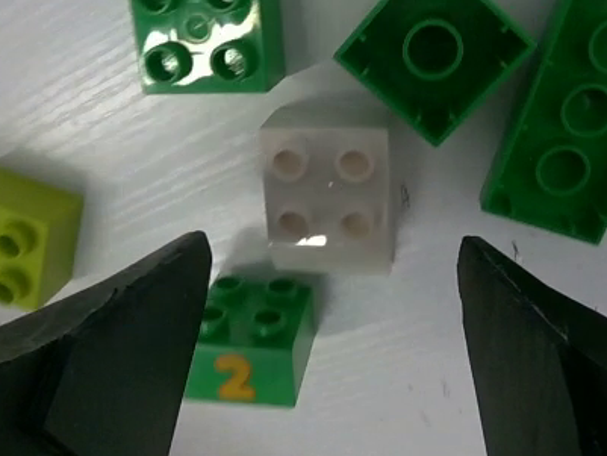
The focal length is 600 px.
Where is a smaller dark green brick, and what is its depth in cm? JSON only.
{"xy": [208, 28], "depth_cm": 13.7}
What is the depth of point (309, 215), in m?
0.150
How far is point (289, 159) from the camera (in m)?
0.147
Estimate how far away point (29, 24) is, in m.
0.161
